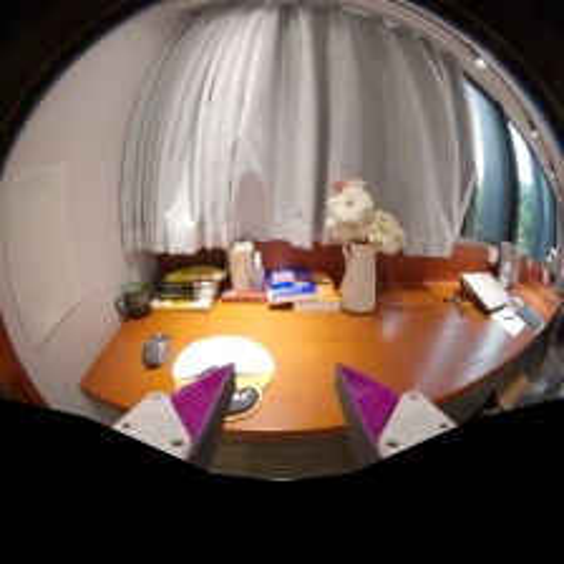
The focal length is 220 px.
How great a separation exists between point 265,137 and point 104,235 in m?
0.56

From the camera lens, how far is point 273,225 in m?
0.76

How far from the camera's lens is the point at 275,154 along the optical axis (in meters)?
0.66

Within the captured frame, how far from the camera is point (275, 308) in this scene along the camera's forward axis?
2.287 ft

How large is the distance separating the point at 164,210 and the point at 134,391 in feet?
1.59

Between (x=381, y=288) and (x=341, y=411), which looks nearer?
(x=341, y=411)

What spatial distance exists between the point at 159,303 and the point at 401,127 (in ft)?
3.48

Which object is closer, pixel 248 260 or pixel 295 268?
pixel 248 260

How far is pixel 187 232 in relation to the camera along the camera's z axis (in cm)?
55.8

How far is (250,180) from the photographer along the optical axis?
594 mm

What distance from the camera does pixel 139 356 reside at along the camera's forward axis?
0.45m

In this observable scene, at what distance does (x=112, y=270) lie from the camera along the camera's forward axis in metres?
0.52

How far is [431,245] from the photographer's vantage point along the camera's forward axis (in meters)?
0.69

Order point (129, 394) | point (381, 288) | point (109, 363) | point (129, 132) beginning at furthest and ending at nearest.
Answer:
point (381, 288) > point (129, 132) > point (109, 363) > point (129, 394)

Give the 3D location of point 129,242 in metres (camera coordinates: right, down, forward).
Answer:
(-0.505, -0.127, 0.591)

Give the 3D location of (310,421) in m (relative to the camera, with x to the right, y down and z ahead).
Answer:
(0.051, 0.252, 0.334)

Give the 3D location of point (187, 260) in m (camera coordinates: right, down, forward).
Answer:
(-0.380, -0.083, 0.826)

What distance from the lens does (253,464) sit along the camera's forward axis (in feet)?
2.75

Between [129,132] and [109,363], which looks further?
[129,132]

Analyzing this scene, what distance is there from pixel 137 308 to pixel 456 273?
1.41m

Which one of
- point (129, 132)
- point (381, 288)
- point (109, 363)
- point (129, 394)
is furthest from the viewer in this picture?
point (381, 288)

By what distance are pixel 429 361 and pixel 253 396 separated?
44.0 cm

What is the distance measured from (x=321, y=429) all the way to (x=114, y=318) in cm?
64.5
